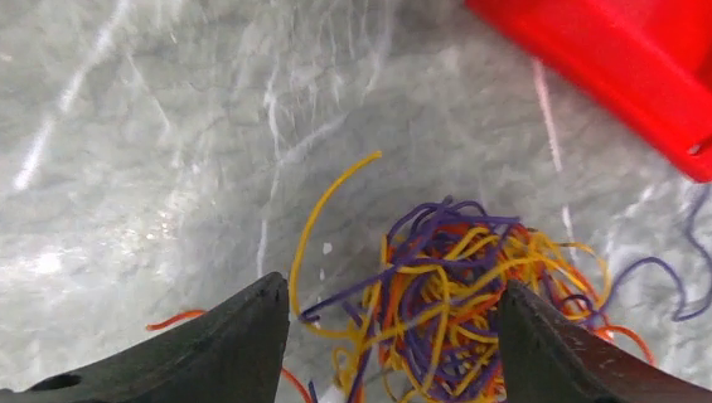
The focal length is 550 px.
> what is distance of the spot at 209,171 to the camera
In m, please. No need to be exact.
approximately 0.20 m
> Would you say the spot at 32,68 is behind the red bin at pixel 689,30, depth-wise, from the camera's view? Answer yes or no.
no
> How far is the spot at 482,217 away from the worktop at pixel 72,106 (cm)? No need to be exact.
approximately 15 cm
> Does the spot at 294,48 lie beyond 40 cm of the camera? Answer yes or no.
no
